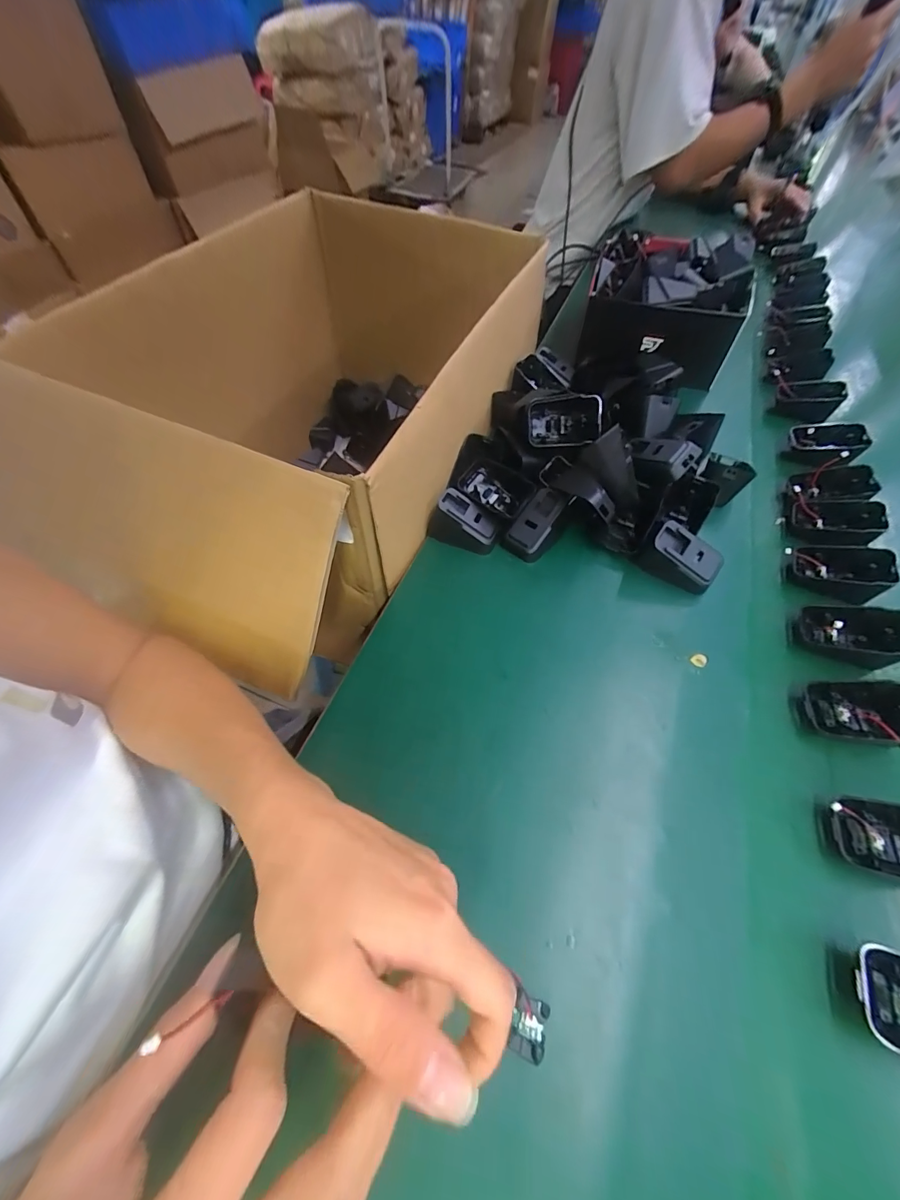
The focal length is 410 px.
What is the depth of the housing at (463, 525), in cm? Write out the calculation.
Edges: (434, 509), (498, 538)
True span: about 6.8 cm
Apparent span = sqrt((498 - 434)^2 + (538 - 509)^2) = 70 px
Distance = focal length * true span / apparent span = 410 * 6.8 / 70 = 39.8 cm
